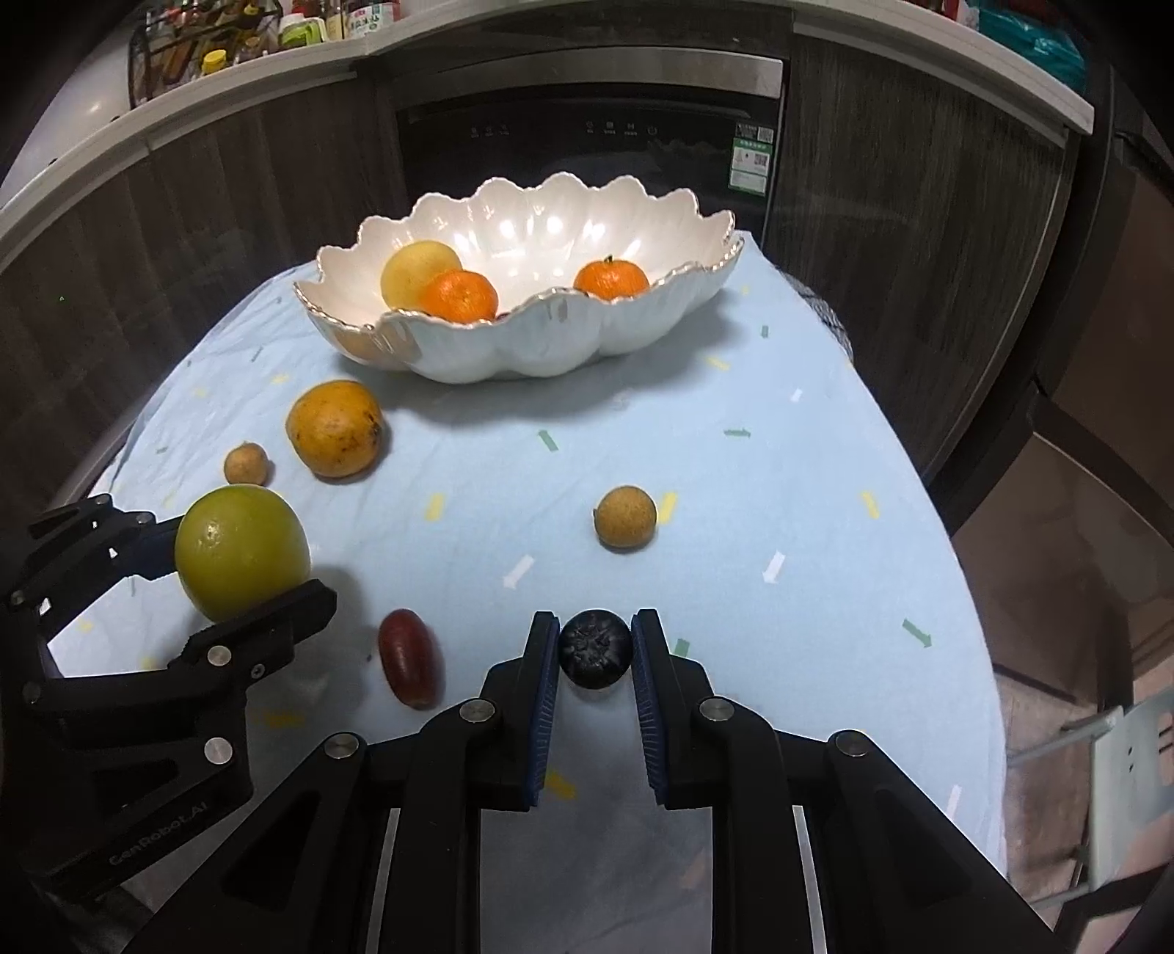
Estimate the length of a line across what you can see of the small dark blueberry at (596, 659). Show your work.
True span ≈ 2.2 cm
Edges: (596, 609), (596, 689)
Span in the image = 689 - 609 = 80 px
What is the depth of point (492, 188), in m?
0.329
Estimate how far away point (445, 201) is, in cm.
31.8
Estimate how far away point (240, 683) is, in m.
0.082
